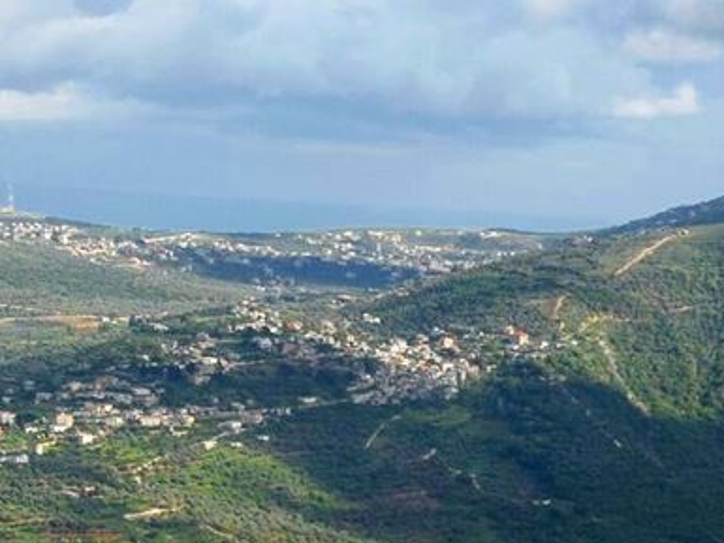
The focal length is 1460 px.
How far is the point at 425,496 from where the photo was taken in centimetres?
7284

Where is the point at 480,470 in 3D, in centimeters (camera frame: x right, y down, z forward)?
(614, 1043, 7763)

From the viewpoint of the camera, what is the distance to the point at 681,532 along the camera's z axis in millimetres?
68322

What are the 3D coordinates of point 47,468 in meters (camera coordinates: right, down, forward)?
(-16.98, 10.72, 78.24)

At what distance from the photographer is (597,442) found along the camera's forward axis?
268ft

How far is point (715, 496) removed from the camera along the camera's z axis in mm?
72687

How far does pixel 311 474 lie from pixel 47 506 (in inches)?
571

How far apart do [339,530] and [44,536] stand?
526 inches

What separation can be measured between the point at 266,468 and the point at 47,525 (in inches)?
601

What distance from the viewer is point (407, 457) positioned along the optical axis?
79.4 metres

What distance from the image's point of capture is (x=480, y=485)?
75.0 metres

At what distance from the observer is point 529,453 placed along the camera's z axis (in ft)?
264

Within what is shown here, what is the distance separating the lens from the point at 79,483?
245ft

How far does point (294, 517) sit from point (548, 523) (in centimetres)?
1185

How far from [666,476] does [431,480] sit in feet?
38.4

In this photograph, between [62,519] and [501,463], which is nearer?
[62,519]

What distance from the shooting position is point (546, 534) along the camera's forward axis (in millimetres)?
68260

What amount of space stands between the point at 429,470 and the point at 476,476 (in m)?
2.62

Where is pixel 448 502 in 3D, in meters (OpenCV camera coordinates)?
(4.16, 11.24, 72.00)
